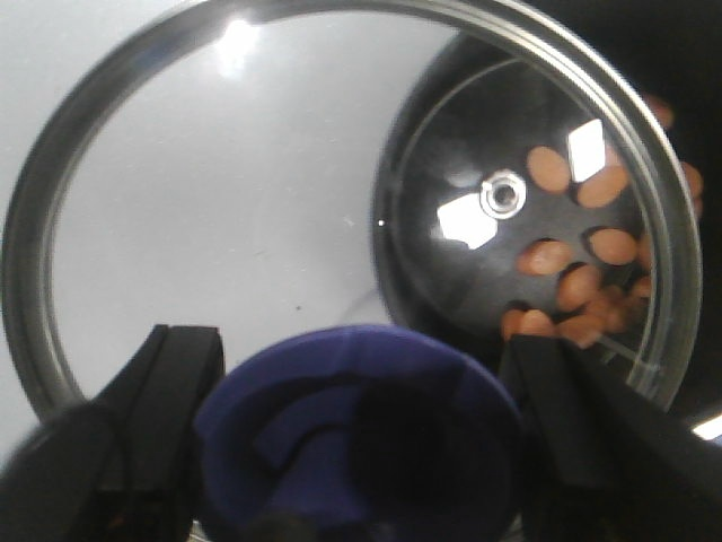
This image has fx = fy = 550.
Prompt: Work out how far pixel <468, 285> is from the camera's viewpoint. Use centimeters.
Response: Approximately 27.5 cm.

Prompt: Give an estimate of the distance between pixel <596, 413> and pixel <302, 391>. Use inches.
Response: Approximately 1.9 in.

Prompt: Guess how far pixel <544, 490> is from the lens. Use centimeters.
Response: Approximately 8.4 cm.

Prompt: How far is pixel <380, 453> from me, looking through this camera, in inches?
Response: Approximately 3.7 in.

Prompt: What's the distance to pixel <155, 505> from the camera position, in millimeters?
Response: Approximately 75 mm.

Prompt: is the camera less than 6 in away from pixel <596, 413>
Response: Yes.

